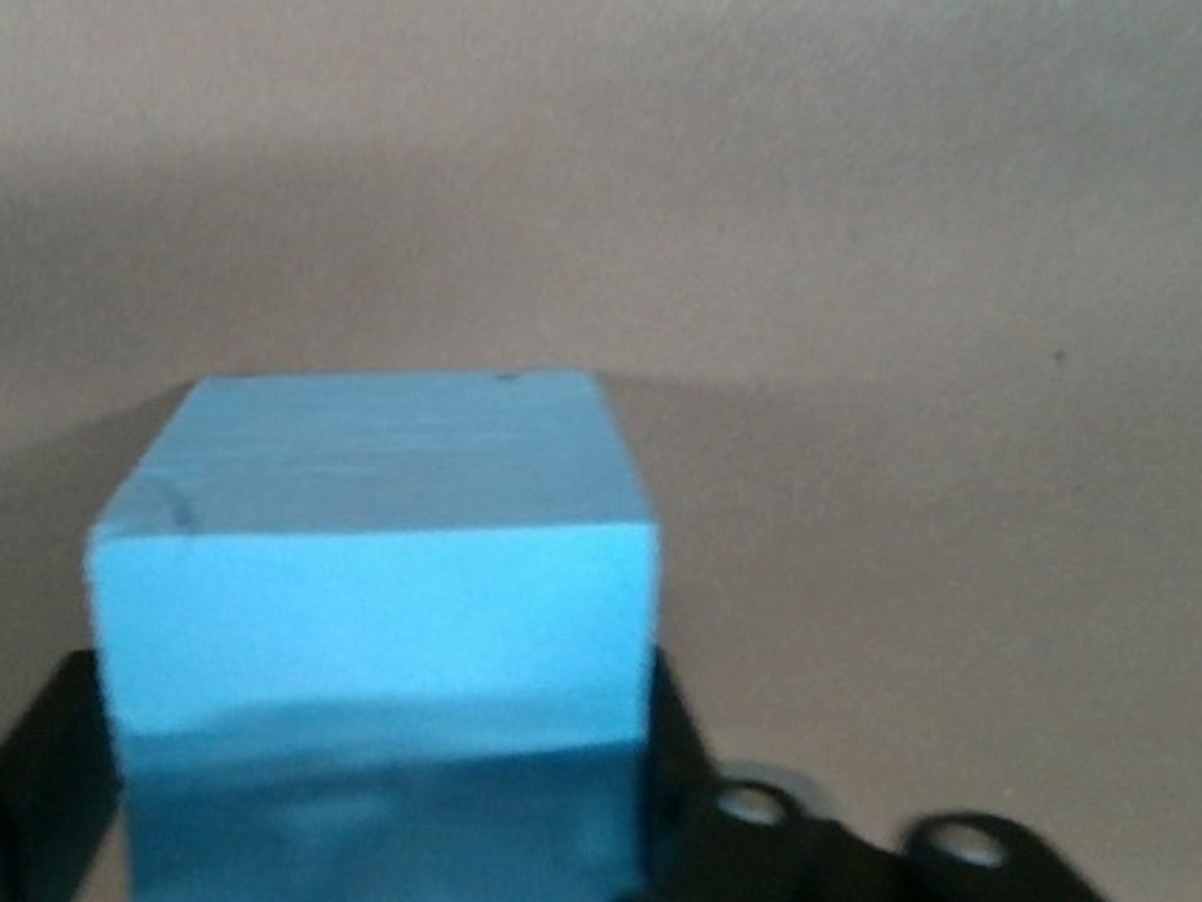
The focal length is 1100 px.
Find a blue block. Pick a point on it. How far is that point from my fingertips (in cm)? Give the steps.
Where the fingertips would meet: at (367, 691), depth ≈ 16.4 cm
Blue block: at (371, 583), depth ≈ 12.0 cm
Forward = object depth - fingertip depth = 12.0 - 16.4 = -4.4 cm
Right of the fingertips ≈ 0.3 cm
Down from the fingertips ≈ -2.8 cm
Total distance = sqrt(forward^2 + right^2 + down^2) = sqrt((-4.4)^2 + 0.3^2 + (-2.8)^2) = 5.2 cm
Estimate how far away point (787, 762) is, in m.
0.190
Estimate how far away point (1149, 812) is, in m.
0.192
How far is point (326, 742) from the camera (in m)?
0.125
